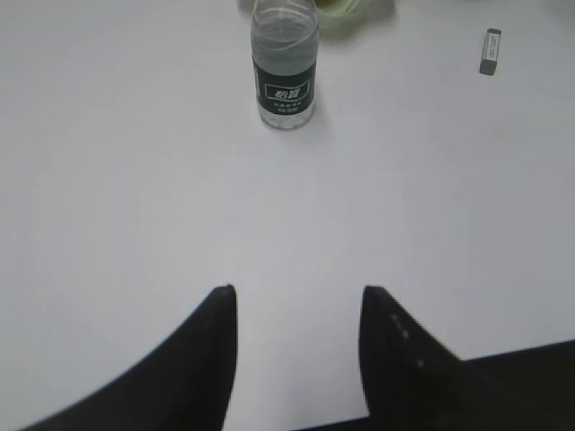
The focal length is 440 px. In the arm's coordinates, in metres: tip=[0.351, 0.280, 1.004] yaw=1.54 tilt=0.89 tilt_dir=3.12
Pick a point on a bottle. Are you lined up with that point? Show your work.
Bottle: at (284, 24)
Spot straight below the gripper: (292, 410)
Offset right in the image ≈ -0.009 m
Offset up in the image ≈ 0.270 m
Image right, in the arm's axes = (cos(yaw), sin(yaw)) = (cos(1.54), sin(1.54)) = (0.031, 1.000)
Image up, in the arm's axes = (-sin(yaw), cos(yaw)) = (-1.000, 0.031)
Move = offset right × image right + offset up × image up = -0.009 × (0.031, 1.000) + 0.270 × (-1.000, 0.031) = (-0.270, -0.001) m
Goal = tip + move = (0.351, 0.280) + (-0.270, -0.001) = (0.081, 0.279) m
Distance to move = √((-0.270)² + (-0.001)²) = 0.270 m
Lined up (within 0.02 m)? 0.270 ≥ 0.02, so no
